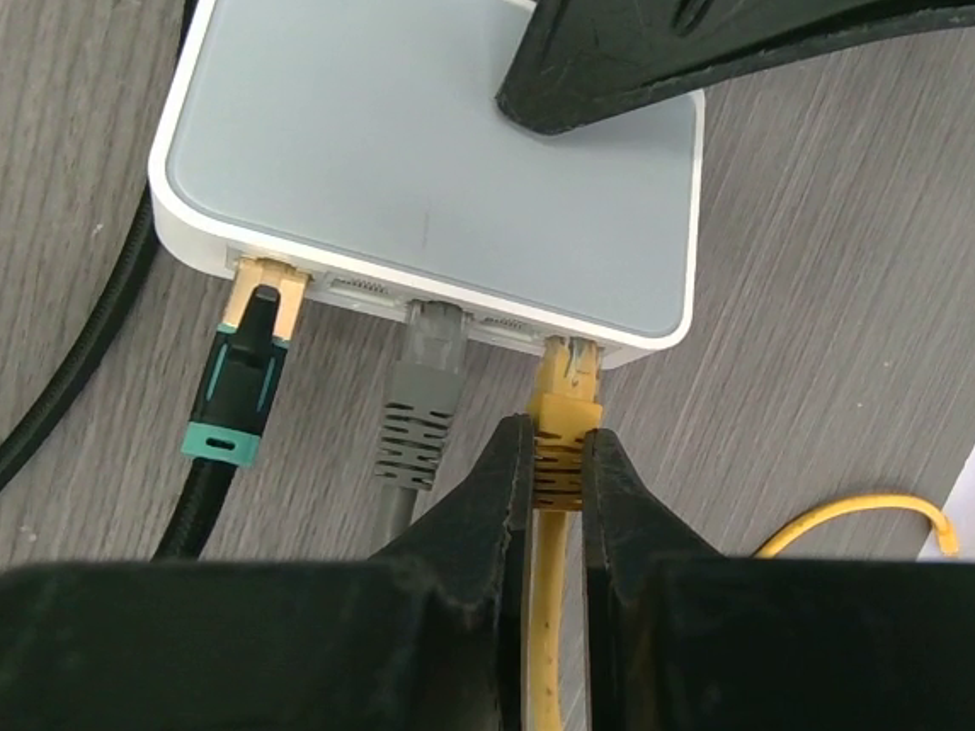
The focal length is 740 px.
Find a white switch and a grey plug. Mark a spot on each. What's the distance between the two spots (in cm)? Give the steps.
White switch: at (431, 147), depth ≈ 13.3 cm
Grey plug: at (419, 410), depth ≈ 13.1 cm
Difference across the image ≈ 4.7 cm
Depth difference = 13.3 - 13.1 = 0.2 cm
Total distance = √(difference across the image² + depth difference²) = √(4.7² + 0.2²) = 4.7 cm
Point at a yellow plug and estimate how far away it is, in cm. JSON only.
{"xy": [565, 388], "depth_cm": 14.5}
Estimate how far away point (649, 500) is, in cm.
9.9
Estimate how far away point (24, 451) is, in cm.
15.8
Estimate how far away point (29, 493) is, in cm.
16.5
